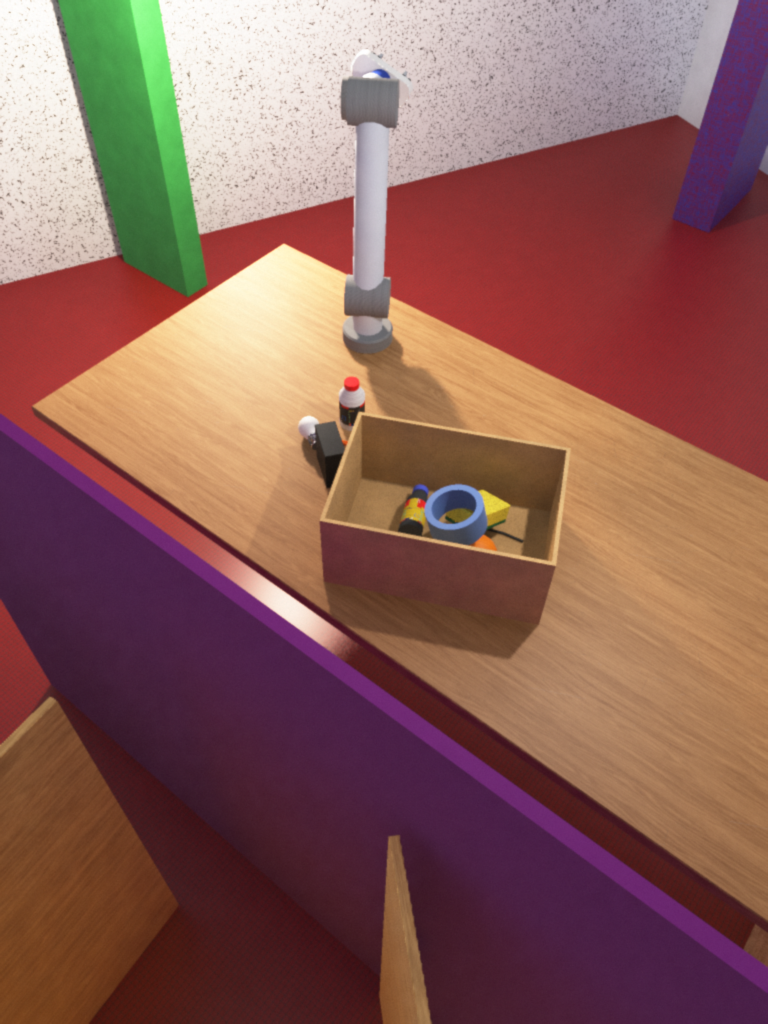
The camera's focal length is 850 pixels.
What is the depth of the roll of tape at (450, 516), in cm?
142.2
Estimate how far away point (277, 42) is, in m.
3.283
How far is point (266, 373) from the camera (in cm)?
184.9
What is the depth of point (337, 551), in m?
1.423
